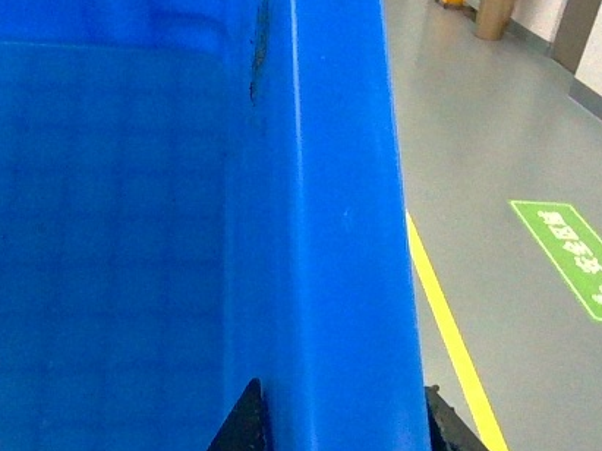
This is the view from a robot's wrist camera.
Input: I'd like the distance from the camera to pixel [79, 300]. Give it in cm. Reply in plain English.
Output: Relative to the camera, pixel [79, 300] sits at a depth of 22.4 centimeters.
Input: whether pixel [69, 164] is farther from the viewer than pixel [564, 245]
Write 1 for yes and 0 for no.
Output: 0
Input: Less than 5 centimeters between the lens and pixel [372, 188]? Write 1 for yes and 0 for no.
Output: 0
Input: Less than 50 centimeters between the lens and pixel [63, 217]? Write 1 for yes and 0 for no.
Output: 1
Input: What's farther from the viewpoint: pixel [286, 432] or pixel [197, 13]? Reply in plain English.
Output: For pixel [286, 432] versus pixel [197, 13], the deeper object is pixel [197, 13].
